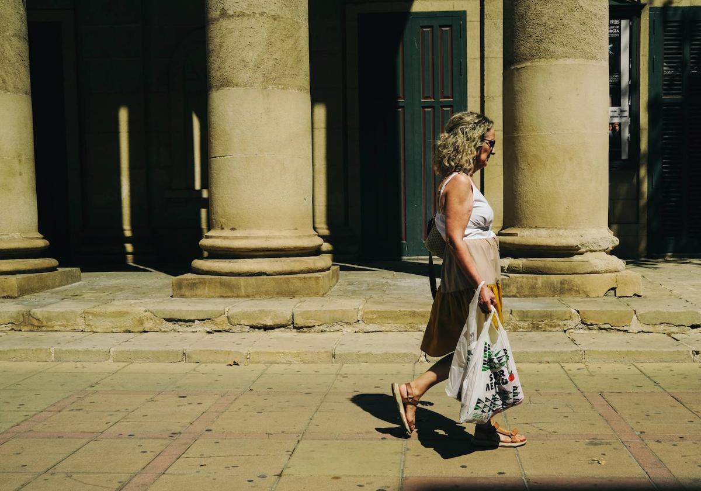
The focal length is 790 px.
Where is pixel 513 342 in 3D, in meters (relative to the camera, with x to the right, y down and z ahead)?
(1.44, 0.86, 7.02)

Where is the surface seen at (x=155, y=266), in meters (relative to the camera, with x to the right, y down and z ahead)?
(-3.04, 0.33, 12.39)

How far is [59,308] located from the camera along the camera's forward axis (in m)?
7.95

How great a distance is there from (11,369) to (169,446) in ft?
9.47

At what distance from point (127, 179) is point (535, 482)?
10.4 m

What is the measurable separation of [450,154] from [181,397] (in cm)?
273

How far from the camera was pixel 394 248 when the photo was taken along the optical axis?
1304 centimetres

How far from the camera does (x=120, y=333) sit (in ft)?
25.6

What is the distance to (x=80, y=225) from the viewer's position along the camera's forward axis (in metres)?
13.2

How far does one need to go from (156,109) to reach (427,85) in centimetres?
444

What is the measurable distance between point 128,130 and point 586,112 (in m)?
7.69

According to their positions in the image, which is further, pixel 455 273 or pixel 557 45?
pixel 557 45

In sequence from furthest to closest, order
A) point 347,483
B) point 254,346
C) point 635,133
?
point 635,133 → point 254,346 → point 347,483

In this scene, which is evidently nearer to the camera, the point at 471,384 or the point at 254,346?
the point at 471,384

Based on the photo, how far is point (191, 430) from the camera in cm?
500

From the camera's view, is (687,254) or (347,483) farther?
(687,254)

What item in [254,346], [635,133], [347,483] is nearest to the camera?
[347,483]

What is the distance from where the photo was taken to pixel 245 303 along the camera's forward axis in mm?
8070

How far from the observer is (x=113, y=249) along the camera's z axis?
12.9 meters

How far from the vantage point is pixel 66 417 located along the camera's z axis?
5312 millimetres

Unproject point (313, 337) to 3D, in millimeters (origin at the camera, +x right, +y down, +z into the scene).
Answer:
(-348, 863, 7438)

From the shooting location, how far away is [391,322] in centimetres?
755

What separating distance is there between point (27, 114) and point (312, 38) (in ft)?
16.0
